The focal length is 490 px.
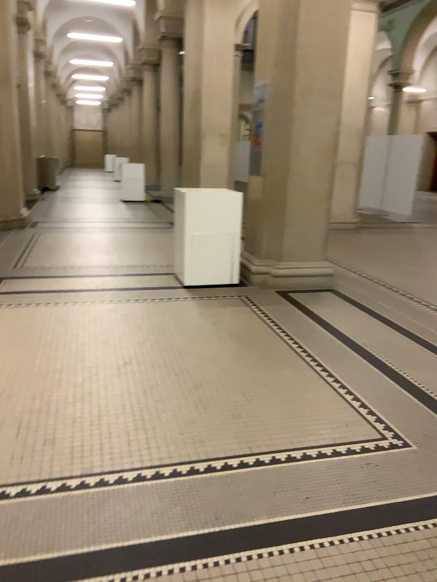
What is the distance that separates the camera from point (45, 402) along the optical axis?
271cm

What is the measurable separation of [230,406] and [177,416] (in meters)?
0.31

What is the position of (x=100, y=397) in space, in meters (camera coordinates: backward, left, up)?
(-2.79, 0.68, -0.62)

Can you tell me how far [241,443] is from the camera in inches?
94.8

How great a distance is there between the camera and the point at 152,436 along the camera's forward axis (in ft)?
8.00

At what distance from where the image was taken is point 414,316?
4.42m

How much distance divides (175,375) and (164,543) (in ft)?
4.59

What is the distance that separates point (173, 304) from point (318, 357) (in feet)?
5.19

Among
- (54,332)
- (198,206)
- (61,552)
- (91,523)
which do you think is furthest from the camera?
(198,206)

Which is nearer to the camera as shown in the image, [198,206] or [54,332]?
[54,332]

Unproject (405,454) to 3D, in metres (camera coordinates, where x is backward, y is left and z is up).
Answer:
(-2.37, -0.91, -0.81)

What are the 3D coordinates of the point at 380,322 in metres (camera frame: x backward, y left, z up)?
(-4.22, -1.40, -0.29)

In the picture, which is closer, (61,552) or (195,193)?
(61,552)

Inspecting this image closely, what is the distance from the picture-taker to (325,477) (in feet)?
7.16

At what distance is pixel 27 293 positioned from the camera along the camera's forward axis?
4648 millimetres

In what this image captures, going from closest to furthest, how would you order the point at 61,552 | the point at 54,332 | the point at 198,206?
the point at 61,552 → the point at 54,332 → the point at 198,206

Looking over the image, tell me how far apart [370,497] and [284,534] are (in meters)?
0.45

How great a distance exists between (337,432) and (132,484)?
1.09 meters

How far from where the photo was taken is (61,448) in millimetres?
2316

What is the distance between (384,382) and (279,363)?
2.26 ft

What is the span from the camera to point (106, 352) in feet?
11.2

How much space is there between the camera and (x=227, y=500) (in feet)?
6.61
